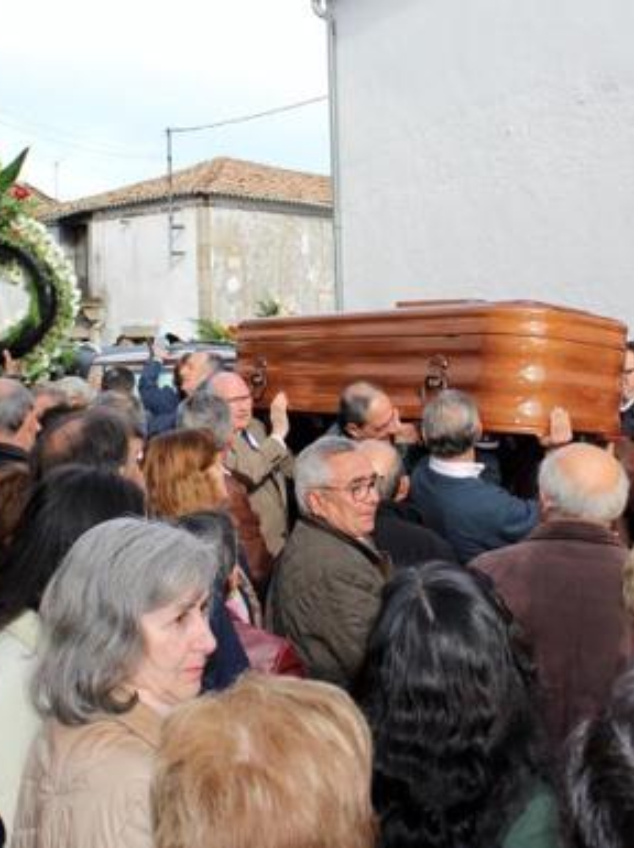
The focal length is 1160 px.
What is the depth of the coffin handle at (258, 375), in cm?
655.9
